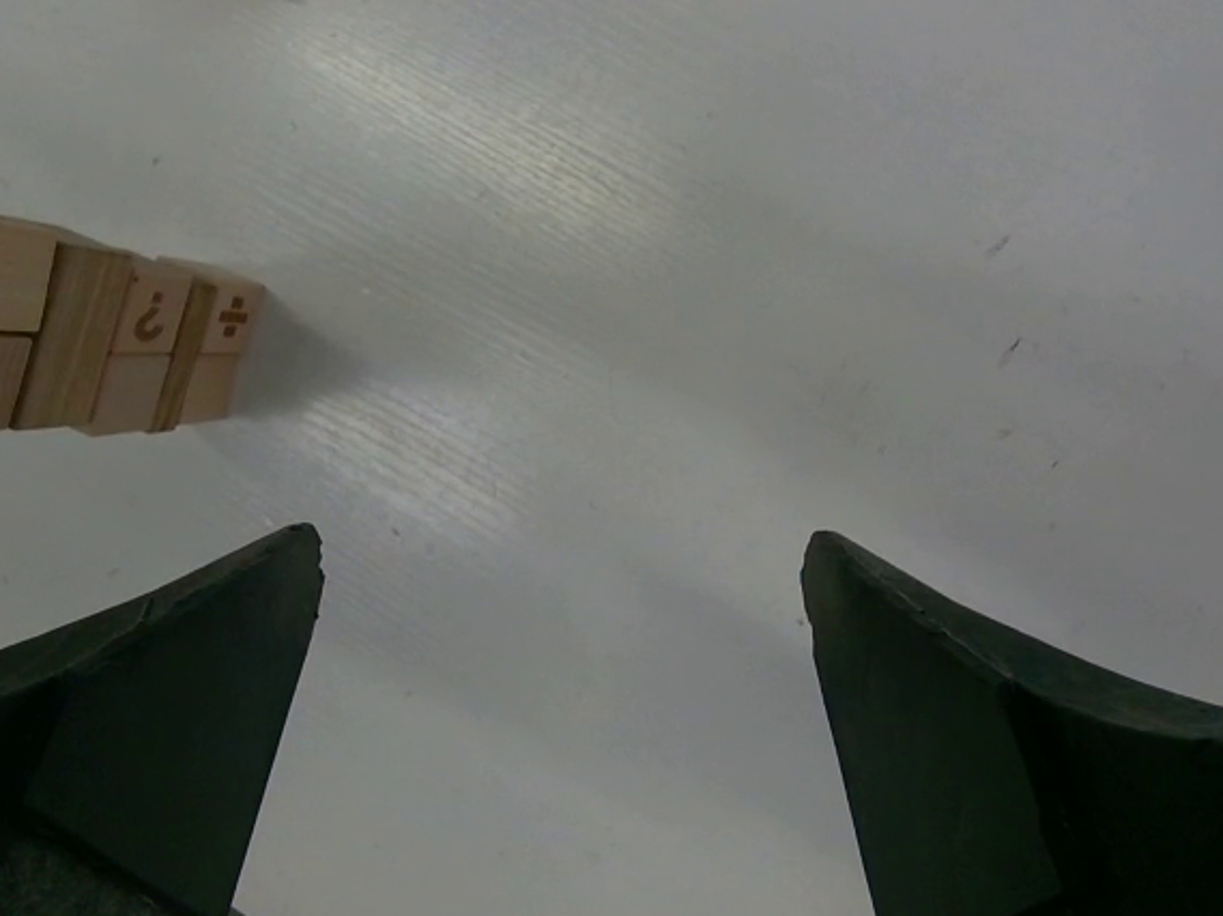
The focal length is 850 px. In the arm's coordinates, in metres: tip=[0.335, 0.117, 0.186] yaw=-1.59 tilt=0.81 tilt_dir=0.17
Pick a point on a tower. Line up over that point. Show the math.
Tower: at (67, 332)
Spot straight below the gripper: (670, 455)
Gap right in the picture ≈ -0.175 m
Gap up in the picture ≈ 0.043 m
Picture right, in the arm's axes = (cos(yaw), sin(yaw)) = (cos(-1.59), sin(-1.59)) = (-0.019, -1.000)
Picture up, in the arm's axes = (-sin(yaw), cos(yaw)) = (1.000, -0.019)
Move = gap right × picture right + gap up × picture up = -0.175 × (-0.019, -1.000) + 0.043 × (1.000, -0.019) = (0.046, 0.174) m
New position = tip + move = (0.335, 0.117) + (0.046, 0.174) = (0.381, 0.291) m
Length of the move = √(0.046² + 0.174²) = 0.180 m
Lined up already (within 0.02 m)? 0.180 ≥ 0.02, so no
